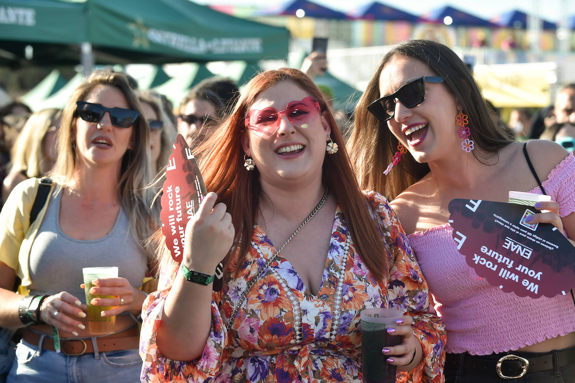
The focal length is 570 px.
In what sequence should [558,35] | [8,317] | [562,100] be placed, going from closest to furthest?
[8,317] < [562,100] < [558,35]

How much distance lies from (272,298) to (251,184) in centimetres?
51

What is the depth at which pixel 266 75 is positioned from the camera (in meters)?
2.28

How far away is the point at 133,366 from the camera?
277 cm

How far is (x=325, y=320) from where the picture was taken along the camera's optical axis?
2009mm

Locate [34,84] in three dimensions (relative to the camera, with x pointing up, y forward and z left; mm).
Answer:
(3782, 19988, 8931)

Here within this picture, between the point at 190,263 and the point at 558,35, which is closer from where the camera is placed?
the point at 190,263

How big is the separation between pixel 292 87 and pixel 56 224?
1.41 m

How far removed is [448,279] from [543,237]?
1.47 ft

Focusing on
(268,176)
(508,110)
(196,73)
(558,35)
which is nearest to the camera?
(268,176)

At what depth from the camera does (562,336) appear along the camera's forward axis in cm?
228

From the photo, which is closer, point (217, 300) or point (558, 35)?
point (217, 300)

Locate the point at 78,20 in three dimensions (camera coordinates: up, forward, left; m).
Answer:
(1.84, 6.08, 2.24)

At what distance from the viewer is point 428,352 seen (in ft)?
7.00

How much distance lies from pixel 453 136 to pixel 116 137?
1.71 metres

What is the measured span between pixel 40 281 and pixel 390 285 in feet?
5.46

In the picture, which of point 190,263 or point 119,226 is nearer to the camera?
point 190,263

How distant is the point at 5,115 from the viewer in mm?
8621

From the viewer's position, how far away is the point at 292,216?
89.1 inches

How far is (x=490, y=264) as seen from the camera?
2.06m

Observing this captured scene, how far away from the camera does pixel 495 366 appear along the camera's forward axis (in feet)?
7.42

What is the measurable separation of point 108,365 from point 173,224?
118cm

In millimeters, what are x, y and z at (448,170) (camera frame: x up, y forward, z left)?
(97, 2560, -729)
